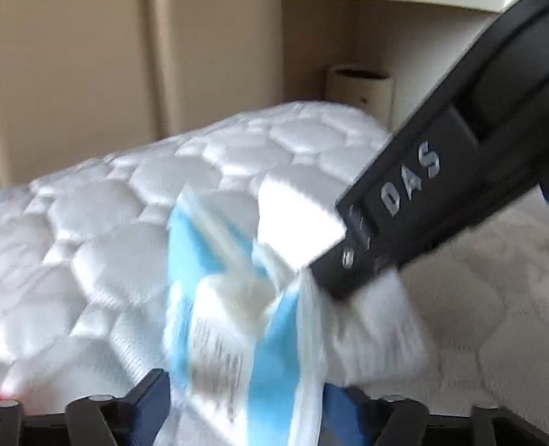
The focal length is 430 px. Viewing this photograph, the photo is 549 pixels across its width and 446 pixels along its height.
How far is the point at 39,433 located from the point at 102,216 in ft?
0.743

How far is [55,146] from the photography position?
35.4 cm

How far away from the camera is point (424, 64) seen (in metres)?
1.252

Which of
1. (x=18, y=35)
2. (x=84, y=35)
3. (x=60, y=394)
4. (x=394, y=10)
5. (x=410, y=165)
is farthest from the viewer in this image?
(x=394, y=10)

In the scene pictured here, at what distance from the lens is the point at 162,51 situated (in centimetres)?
38.7

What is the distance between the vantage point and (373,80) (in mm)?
1303

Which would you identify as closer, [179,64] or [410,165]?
[410,165]

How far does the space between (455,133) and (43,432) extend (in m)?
0.106

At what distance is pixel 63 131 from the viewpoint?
1.160ft

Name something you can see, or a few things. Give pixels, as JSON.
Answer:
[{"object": "blue-and-white packet", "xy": [238, 337]}]

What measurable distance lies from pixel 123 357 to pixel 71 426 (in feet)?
0.395

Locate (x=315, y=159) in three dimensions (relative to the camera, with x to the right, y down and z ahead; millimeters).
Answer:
(35, -55, 366)

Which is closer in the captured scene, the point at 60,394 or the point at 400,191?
the point at 400,191

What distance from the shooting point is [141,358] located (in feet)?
0.633

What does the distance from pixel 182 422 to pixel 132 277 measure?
3.96 inches

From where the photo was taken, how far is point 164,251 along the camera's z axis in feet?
0.853

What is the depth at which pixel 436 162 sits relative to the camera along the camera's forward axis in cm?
8.1

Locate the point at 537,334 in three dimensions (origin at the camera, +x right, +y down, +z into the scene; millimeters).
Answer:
(154, 60, 211)
